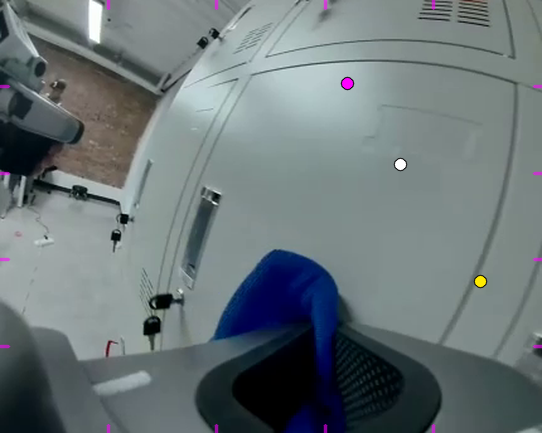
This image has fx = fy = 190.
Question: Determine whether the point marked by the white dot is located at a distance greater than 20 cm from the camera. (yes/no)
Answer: No

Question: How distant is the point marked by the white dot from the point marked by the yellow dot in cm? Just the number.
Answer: 7.8

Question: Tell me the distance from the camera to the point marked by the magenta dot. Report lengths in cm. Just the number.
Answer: 12.6

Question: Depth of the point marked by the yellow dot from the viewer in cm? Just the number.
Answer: 5.2

